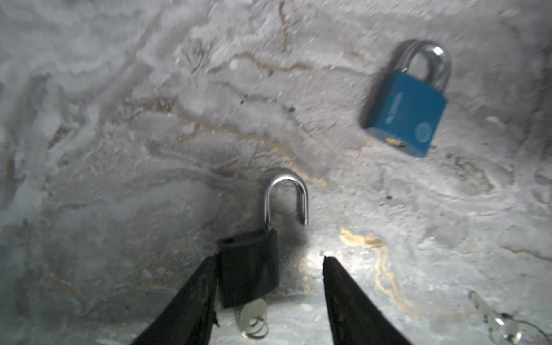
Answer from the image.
Work out how far the inserted key is from the camera's viewpoint.
Answer: 4.0 in
I'm aiming for the black padlock: left or right from here?
Answer: left
Give me the range from the camera to the black padlock.
Answer: 3.6 in
Give the two-axis move, ignoring depth, that centers the gripper on the inserted key.
Answer: 0.3 in to the left, 1.0 in down
